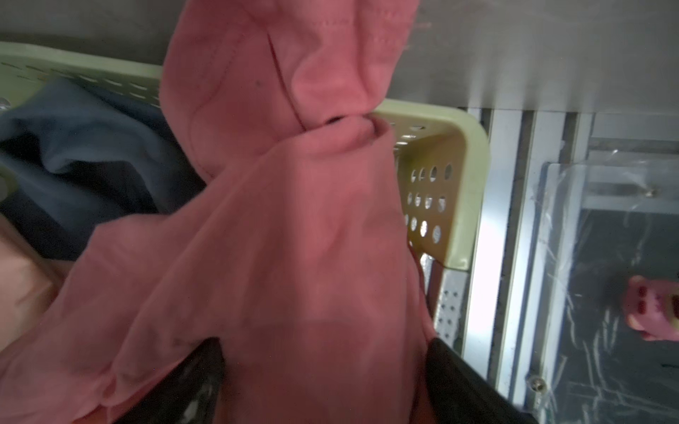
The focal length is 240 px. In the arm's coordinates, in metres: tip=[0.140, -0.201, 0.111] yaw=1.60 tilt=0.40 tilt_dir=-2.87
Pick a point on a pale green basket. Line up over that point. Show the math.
Pale green basket: at (462, 184)
Where the gripper would land: (334, 264)
Offset right in the image ≈ 0.062 m
Offset up in the image ≈ 0.061 m
Image right, in the arm's axes = (cos(yaw), sin(yaw)) = (cos(1.60), sin(1.60)) = (-0.029, 1.000)
Image up, in the arm's axes = (-sin(yaw), cos(yaw)) = (-1.000, -0.029)
Move = offset right × image right + offset up × image up = 0.062 × (-0.029, 1.000) + 0.061 × (-1.000, -0.029) = (-0.063, 0.060) m
Target = tip + move = (0.140, -0.201) + (-0.063, 0.060) = (0.077, -0.141) m
Distance to move = √((-0.063)² + 0.060²) = 0.087 m
Lined up to begin with (within 0.02 m)? 0.087 ≥ 0.02, so no
